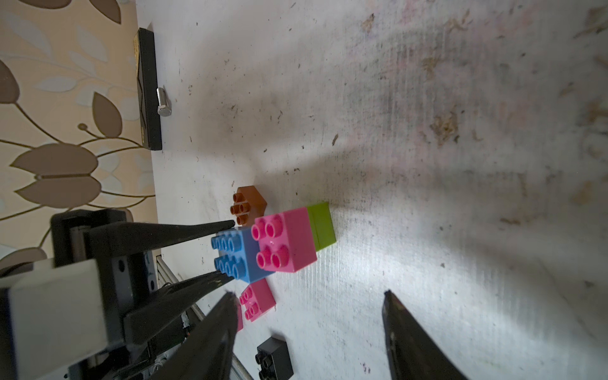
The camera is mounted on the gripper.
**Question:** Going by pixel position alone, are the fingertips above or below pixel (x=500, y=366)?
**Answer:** Above.

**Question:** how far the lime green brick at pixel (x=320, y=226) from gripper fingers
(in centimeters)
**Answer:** 6.4 cm.

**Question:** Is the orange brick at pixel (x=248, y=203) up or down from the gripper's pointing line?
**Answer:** Down.

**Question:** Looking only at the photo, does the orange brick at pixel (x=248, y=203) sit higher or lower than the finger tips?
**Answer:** Higher.

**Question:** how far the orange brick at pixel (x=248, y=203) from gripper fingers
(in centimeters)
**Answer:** 14.4 cm.

